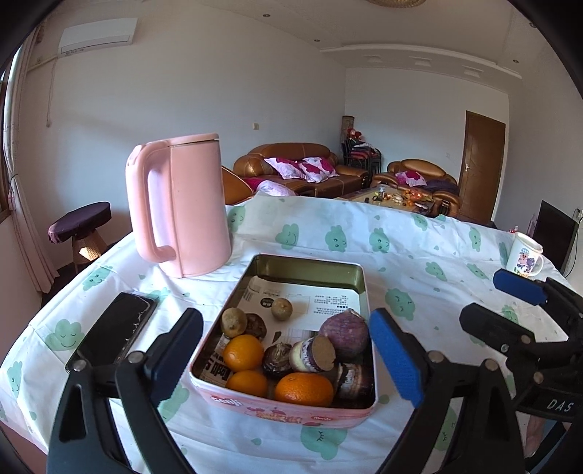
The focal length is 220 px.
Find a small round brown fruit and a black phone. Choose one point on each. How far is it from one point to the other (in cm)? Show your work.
Small round brown fruit: at (282, 310), depth ≈ 24.6 cm
Black phone: at (110, 338), depth ≈ 19.2 cm
Difference across the image ≈ 21.3 cm
Depth difference = 24.6 - 19.2 = 5.4 cm
Total distance = √(difference across the image² + depth difference²) = √(21.3² + 5.4²) = 22.0 cm
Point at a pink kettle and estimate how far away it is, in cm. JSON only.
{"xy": [173, 177], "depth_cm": 26.0}
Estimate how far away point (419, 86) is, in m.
2.85
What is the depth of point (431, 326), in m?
0.24
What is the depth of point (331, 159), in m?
3.54
